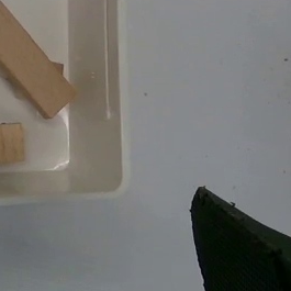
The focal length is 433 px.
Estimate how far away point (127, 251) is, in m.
0.405
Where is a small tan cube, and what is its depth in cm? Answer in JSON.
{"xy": [2, 143], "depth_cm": 32.3}
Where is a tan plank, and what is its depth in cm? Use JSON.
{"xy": [21, 58], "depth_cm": 31.2}
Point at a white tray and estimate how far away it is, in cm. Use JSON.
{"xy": [113, 43], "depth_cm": 30.4}
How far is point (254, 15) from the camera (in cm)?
47.0
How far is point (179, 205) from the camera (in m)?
0.428
